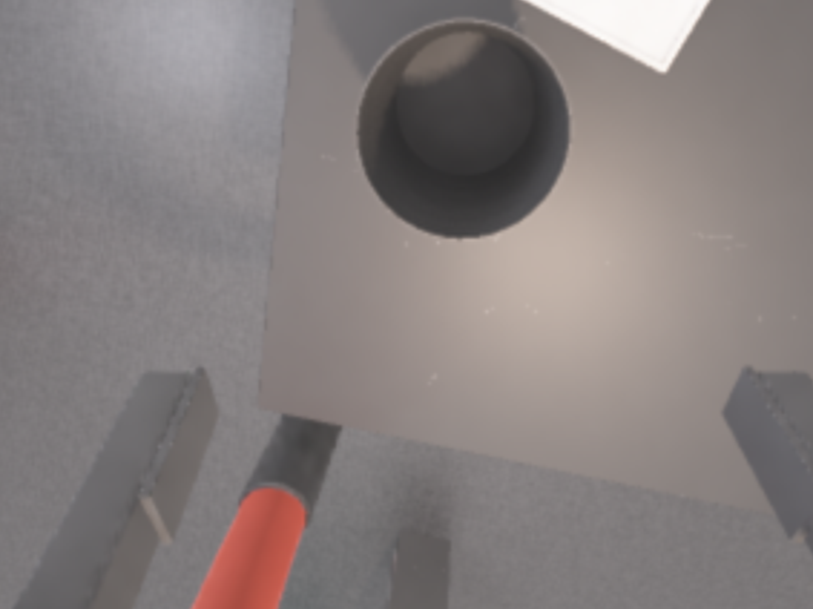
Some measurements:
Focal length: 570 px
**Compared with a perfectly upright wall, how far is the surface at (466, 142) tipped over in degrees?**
approx. 90 deg

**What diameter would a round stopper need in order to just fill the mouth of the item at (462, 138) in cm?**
approx. 12.6 cm

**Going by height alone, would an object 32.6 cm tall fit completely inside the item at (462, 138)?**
no

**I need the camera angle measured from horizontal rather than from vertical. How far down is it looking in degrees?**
approx. 64 deg

